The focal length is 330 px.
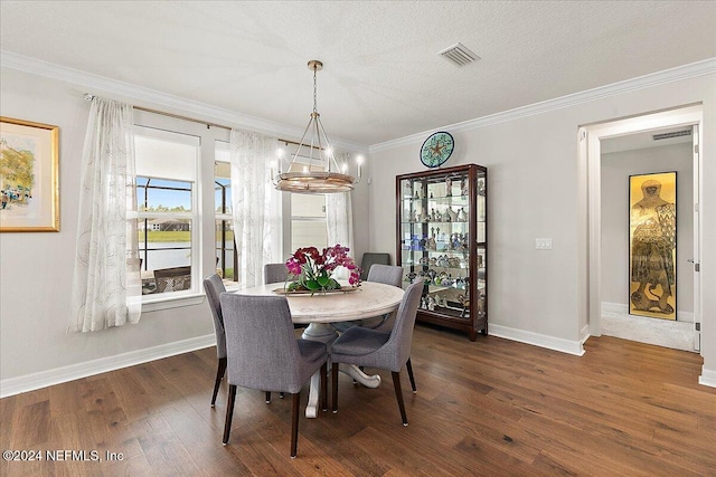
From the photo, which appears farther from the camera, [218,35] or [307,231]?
[307,231]

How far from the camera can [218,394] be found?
2645 millimetres

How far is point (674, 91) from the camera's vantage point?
9.52ft

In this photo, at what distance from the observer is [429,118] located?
13.5 ft

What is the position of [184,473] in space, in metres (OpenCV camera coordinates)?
(-0.93, 1.26, 1.79)

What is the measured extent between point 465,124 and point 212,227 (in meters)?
3.32

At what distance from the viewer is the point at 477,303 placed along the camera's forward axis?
12.9ft

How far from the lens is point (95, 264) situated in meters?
2.93

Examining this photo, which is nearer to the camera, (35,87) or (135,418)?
(135,418)

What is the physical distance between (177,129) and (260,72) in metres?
1.26

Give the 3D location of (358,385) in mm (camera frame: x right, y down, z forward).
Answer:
(5, 1238, 2801)

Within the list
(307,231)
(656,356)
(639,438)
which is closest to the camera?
(639,438)

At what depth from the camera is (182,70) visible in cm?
285

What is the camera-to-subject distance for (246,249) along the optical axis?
3.85m

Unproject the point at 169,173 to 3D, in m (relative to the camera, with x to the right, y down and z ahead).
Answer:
(-2.00, -0.69, 3.54)

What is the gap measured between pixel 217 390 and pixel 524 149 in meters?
3.89

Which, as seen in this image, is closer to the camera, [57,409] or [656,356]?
[57,409]

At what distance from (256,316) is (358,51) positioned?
206cm

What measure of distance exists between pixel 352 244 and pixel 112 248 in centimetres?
299

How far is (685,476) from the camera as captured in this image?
5.75 feet

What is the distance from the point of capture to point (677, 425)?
2.20 m

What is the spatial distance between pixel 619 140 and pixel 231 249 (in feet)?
17.3

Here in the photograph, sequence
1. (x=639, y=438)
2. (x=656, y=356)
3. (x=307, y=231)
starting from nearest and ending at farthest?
(x=639, y=438) < (x=656, y=356) < (x=307, y=231)
